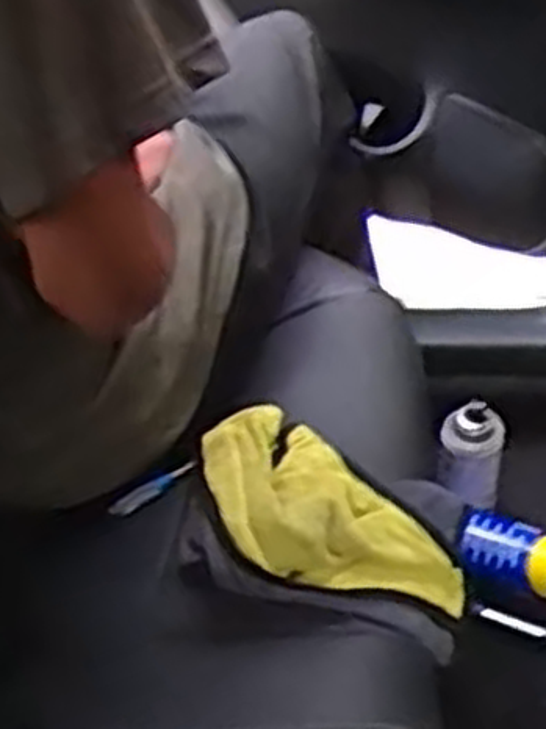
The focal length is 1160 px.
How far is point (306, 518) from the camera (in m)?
0.74
